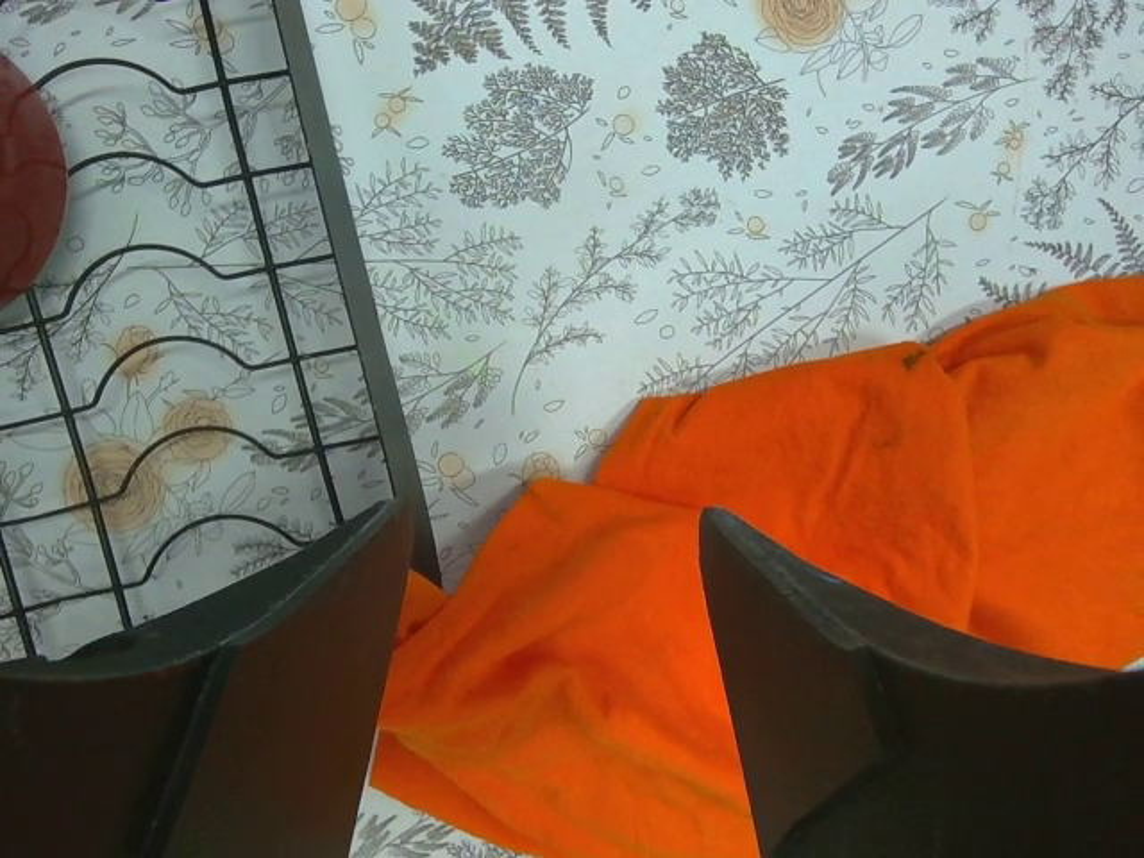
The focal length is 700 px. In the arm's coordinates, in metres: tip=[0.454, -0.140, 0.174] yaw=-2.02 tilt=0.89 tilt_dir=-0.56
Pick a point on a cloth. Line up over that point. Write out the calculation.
Cloth: pixel (958, 474)
Spot straight below the gripper: (507, 477)
Gap right in the picture ≈ 0.178 m
Gap up in the picture ≈ 0.003 m
Picture right, in the arm's axes = (cos(yaw), sin(yaw)) = (cos(-2.02), sin(-2.02)) = (-0.434, -0.901)
Picture up, in the arm's axes = (-sin(yaw), cos(yaw)) = (0.901, -0.434)
Move = gap right · picture right + gap up · picture up = 0.178 · (-0.434, -0.901) + 0.003 · (0.901, -0.434) = (-0.075, -0.162) m
Goal = tip + move = (0.454, -0.140) + (-0.075, -0.162) = (0.379, -0.302) m
Length of the move = √((-0.075)² + (-0.162)²) = 0.179 m
Lined up to begin with (within 0.02 m)? 0.179 ≥ 0.02, so no
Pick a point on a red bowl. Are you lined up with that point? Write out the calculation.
Red bowl: pixel (33, 168)
Spot straight below the gripper: (507, 477)
Gap right in the picture ≈ -0.174 m
Gap up in the picture ≈ 0.114 m
Picture right, in the arm's axes = (cos(yaw), sin(yaw)) = (cos(-2.02), sin(-2.02)) = (-0.434, -0.901)
Picture up, in the arm's axes = (-sin(yaw), cos(yaw)) = (0.901, -0.434)
Move = gap right · picture right + gap up · picture up = -0.174 · (-0.434, -0.901) + 0.114 · (0.901, -0.434) = (0.178, 0.107) m
Goal = tip + move = (0.454, -0.140) + (0.178, 0.107) = (0.632, -0.033) m
Length of the move = √(0.178² + 0.107²) = 0.208 m
Lined up (within 0.02 m)? 0.208 ≥ 0.02, so no
